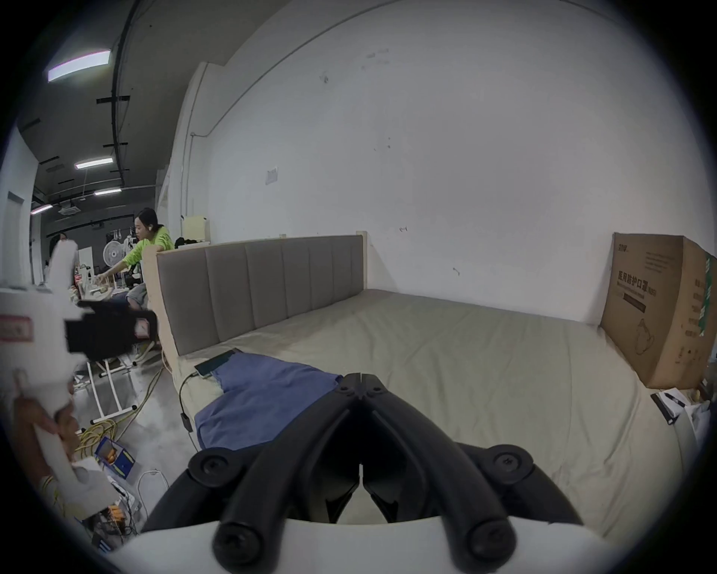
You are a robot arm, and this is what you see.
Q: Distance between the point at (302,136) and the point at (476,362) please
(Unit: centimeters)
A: Straight line: 198.7 centimeters.
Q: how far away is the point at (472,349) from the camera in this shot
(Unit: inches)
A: Somewhere near 23.9 inches.
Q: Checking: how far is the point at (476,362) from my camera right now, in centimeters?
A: 53.7 centimeters.
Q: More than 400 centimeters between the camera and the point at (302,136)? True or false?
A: false
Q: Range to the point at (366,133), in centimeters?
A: Depth: 119.4 centimeters.
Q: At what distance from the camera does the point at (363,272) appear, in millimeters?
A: 1382 millimeters, roughly.
